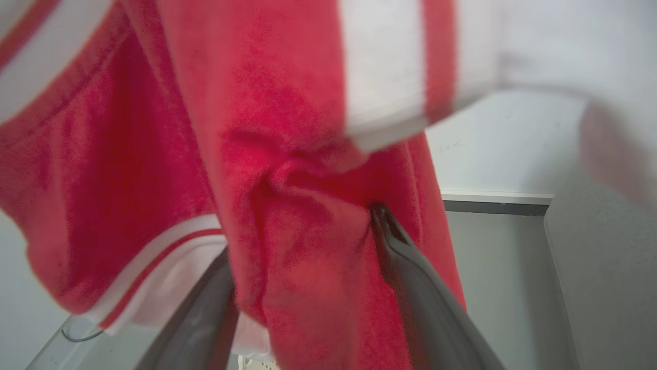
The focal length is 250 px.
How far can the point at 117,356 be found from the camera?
638 millimetres

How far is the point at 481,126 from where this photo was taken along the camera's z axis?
52.4 centimetres

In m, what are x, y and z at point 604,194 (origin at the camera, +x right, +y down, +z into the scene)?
(0.365, -0.011, 0.312)

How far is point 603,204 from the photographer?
310 mm

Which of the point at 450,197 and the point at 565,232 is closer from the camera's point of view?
the point at 565,232

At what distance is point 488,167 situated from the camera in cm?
58.2

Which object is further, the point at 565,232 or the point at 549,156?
the point at 549,156

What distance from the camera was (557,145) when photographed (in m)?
0.50

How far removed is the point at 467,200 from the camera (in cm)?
64.9

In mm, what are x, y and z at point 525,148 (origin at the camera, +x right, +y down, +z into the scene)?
(423, -116, 526)

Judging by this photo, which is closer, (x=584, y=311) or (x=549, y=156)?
(x=584, y=311)

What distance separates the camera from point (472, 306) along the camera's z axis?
510 mm

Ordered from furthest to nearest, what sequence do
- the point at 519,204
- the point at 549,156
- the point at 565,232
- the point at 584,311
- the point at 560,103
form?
the point at 519,204 → the point at 549,156 → the point at 560,103 → the point at 565,232 → the point at 584,311

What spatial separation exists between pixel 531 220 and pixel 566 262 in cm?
26.5

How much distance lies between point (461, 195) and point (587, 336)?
1.301 ft

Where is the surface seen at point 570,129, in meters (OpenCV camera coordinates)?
(0.475, -0.145, 0.472)

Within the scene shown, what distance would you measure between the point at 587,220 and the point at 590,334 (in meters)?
0.15

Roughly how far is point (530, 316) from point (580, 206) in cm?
24.2

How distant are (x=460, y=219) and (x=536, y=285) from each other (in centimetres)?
22.2

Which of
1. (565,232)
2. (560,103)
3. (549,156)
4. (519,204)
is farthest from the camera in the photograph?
(519,204)

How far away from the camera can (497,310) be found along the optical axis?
19.34 inches

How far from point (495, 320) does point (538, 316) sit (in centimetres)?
7.8

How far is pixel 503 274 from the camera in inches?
21.13
